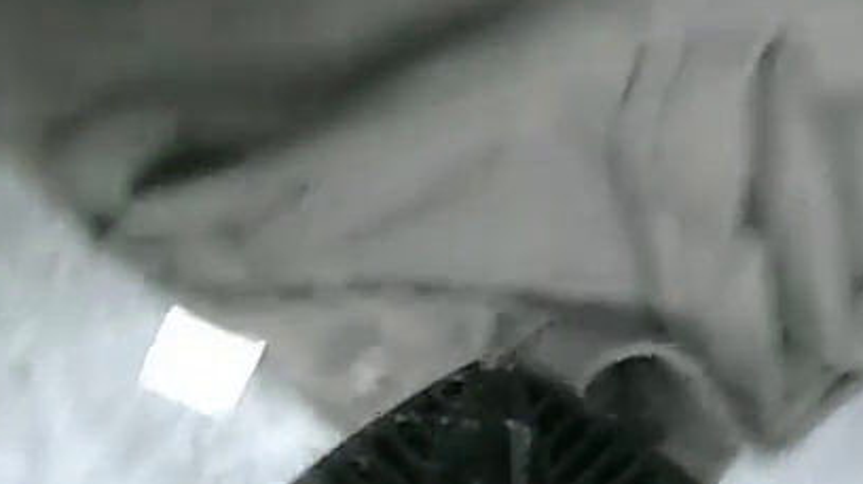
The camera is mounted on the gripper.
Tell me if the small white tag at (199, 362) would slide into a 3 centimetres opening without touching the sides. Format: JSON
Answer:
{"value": true}
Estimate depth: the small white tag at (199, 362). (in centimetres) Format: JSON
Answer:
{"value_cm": 18}
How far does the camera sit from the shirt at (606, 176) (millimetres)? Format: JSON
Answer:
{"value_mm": 156}
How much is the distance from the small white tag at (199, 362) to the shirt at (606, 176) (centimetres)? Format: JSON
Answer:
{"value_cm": 8}
